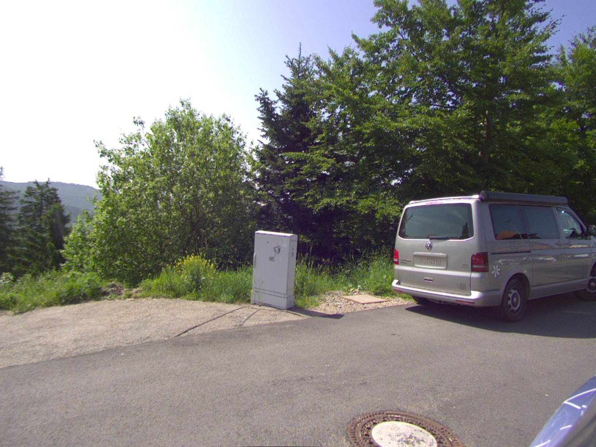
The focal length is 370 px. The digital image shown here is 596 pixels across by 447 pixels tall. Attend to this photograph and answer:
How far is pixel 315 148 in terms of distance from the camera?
1322 centimetres

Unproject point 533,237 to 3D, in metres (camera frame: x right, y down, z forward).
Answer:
(3.83, 0.21, 6.25)

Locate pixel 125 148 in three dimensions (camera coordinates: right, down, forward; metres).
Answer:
(-5.55, -2.31, 11.59)

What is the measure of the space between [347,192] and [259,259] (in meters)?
5.07

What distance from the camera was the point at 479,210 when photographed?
579 centimetres

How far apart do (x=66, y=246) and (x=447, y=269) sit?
10.9 metres

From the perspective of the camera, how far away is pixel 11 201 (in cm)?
4764

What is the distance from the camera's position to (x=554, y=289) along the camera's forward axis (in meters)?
6.66

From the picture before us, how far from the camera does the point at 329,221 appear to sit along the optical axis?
14.8m

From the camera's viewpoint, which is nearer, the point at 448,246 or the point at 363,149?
the point at 448,246

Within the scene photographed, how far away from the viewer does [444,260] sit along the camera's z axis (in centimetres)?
614

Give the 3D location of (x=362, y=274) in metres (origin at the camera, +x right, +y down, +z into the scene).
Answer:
(1.57, 1.19, 9.14)

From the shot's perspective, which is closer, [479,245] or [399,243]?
[479,245]

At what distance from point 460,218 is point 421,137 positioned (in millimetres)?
4393

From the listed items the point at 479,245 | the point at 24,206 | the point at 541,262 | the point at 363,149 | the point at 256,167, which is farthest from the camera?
the point at 24,206

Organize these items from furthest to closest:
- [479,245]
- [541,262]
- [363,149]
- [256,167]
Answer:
[256,167] → [363,149] → [541,262] → [479,245]

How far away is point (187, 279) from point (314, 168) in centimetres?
618

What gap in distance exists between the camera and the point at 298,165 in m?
12.7

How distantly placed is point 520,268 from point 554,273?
3.74 feet

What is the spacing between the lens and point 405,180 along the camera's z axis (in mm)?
11722

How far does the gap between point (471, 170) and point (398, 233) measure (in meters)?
4.51

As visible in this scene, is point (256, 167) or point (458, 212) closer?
point (458, 212)

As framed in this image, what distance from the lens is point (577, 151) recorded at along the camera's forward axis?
14718 mm
